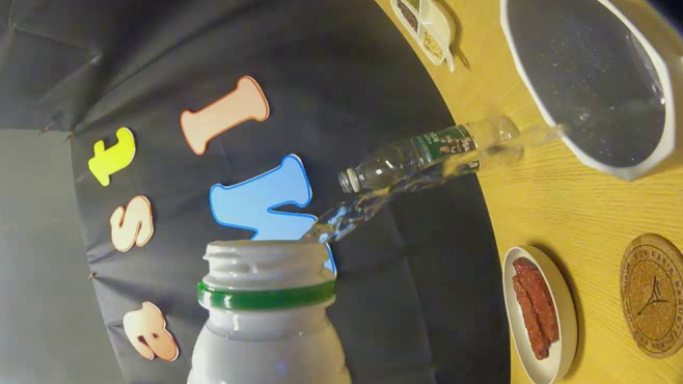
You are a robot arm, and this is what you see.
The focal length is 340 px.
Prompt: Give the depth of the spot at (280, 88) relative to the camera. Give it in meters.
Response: Estimated at 0.826 m.

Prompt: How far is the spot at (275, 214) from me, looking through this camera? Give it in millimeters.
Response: Looks like 796 mm.

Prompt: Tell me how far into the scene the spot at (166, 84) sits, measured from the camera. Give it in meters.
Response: About 0.894 m.

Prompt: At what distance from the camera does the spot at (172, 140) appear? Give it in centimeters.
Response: Somewhere near 91.3 cm.

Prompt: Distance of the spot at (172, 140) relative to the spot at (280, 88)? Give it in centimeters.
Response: Roughly 36.9 cm in a straight line.

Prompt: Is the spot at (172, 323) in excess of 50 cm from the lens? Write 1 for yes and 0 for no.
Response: 1

